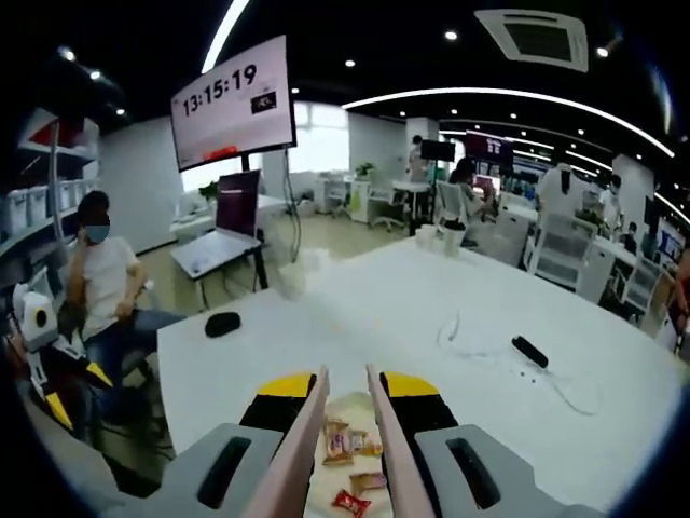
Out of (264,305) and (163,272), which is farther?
(163,272)

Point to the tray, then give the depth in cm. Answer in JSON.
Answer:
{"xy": [346, 416], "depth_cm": 31.0}

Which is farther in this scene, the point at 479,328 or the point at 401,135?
the point at 401,135

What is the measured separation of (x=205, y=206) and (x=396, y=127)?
5.543 m

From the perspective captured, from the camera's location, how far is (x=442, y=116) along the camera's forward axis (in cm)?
450.7

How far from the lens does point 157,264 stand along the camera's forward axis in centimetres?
274.5

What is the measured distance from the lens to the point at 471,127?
4678 millimetres

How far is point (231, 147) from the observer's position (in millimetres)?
575

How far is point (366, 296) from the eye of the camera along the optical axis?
640 mm

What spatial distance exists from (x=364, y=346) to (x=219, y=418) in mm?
328

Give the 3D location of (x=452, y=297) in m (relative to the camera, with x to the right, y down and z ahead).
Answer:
(0.308, 0.088, 0.625)

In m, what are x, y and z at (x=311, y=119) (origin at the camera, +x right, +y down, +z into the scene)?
(-0.835, -3.314, 4.279)

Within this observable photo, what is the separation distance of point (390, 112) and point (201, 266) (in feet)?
20.712

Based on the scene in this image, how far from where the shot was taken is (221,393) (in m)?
0.332

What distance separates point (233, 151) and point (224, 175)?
0.816 ft

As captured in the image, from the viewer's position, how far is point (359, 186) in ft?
12.470

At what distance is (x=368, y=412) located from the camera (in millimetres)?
315

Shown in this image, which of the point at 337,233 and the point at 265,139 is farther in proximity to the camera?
the point at 337,233
